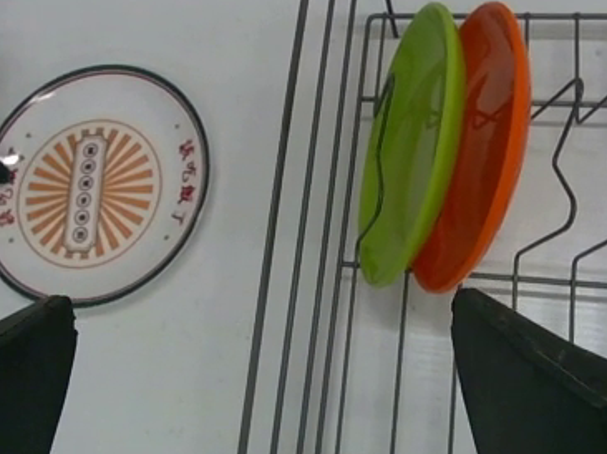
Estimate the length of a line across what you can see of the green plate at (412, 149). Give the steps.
Actual size ~ 13.8 cm
Edges: (387, 284), (439, 6)
Size in pixels = sqrt((439 - 387)**2 + (284 - 6)**2) = 283 px
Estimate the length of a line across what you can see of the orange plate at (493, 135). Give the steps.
Actual size ~ 13.2 cm
Edges: (453, 287), (507, 8)
Size in pixels = sqrt((507 - 453)**2 + (287 - 8)**2) = 284 px
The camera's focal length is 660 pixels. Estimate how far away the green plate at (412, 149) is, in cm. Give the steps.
Depth = focal length * actual size / size in pixels = 660 * 13.8 / 283 = 32.2 cm
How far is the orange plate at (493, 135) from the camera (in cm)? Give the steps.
Depth = focal length * actual size / size in pixels = 660 * 13.2 / 284 = 30.7 cm
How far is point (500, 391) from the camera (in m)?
0.12
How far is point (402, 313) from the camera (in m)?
0.40
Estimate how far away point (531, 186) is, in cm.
40.5
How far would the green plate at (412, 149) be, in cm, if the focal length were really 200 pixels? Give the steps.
Depth = focal length * actual size / size in pixels = 200 * 13.8 / 283 = 9.8 cm
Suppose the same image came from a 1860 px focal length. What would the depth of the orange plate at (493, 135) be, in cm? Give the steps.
Depth = focal length * actual size / size in pixels = 1860 * 13.2 / 284 = 86.5 cm
